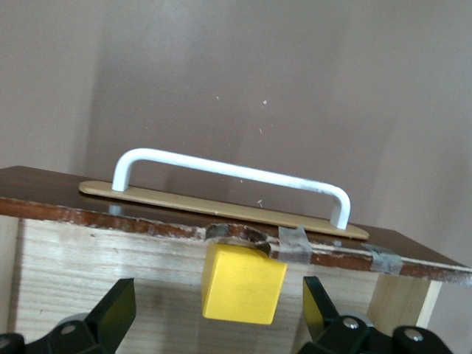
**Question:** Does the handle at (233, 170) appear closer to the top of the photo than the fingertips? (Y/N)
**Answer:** Y

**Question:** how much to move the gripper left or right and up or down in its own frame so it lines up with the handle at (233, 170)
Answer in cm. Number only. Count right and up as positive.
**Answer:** [0.8, 6.1]

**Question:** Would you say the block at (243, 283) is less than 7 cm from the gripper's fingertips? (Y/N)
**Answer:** Y

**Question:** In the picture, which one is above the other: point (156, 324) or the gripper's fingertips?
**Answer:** the gripper's fingertips

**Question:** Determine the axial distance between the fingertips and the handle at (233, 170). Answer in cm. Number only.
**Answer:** 3.4

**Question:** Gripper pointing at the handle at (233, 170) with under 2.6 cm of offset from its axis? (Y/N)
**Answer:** N

